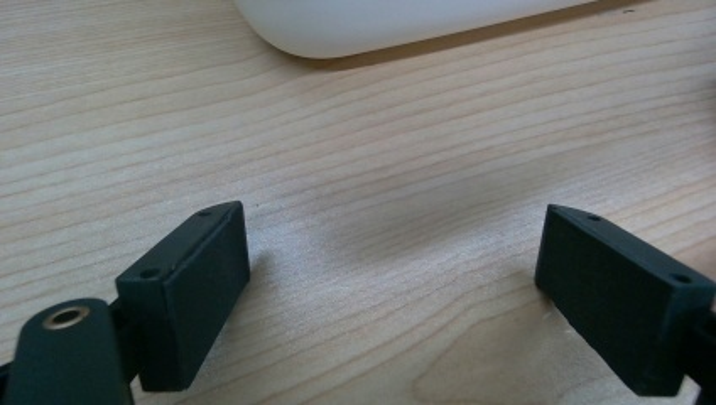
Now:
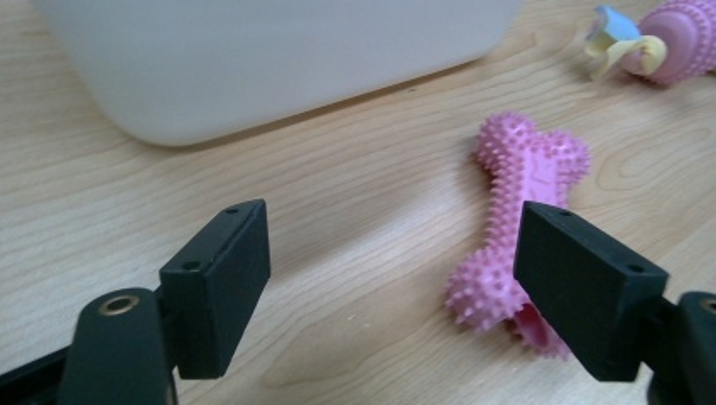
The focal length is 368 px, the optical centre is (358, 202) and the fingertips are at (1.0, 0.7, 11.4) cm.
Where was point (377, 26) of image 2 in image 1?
out of view
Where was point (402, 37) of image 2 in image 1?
out of view
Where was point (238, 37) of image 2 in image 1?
out of view
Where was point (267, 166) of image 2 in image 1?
[426, 95]
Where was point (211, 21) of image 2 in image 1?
out of view
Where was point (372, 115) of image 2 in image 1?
[570, 41]
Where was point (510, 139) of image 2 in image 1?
out of view
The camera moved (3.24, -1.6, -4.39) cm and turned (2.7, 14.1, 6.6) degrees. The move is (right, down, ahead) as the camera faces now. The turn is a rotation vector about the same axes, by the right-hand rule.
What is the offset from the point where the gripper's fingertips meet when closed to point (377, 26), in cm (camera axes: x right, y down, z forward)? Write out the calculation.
In image 1: out of view, so can't triangulate
Depth ≈ 16.9 cm
Right of the camera = (x - centre x) · depth / focal length = (377 - 358) · 16.9 / 368 = 0.9 cm
Down from the camera = (y - centre y) · depth / focal length = (26 - 202) · 16.9 / 368 = -8.1 cm
Offset = (right, down, depth) - fingertips = (0.9, -8.1, 16.9) - (1.0, 0.7, 11.4) = (-0.1, -8.8, 5.5) cm
Between the fingers? no
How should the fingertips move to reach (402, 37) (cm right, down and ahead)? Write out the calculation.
In image 1: out of view, so can't triangulate
Depth ≈ 18.5 cm
Right of the camera = (x - centre x) · depth / focal length = (402 - 358) · 18.5 / 368 = 2.2 cm
Down from the camera = (y - centre y) · depth / focal length = (37 - 202) · 18.5 / 368 = -8.3 cm
Offset = (right, down, depth) - fingertips = (2.2, -8.3, 18.5) - (1.0, 0.7, 11.4) = (1.2, -9.0, 7.1) cm
Between the fingers? no
